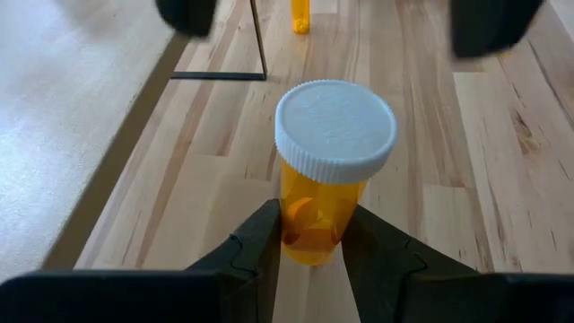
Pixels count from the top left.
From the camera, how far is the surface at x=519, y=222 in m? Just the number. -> 0.222
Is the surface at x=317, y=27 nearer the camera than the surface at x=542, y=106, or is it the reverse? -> surface at x=542, y=106
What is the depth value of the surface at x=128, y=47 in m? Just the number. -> 0.145
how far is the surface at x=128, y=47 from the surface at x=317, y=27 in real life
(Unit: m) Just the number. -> 0.290
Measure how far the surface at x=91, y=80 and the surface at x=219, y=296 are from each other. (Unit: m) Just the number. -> 0.140
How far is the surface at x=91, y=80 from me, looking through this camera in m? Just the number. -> 0.133
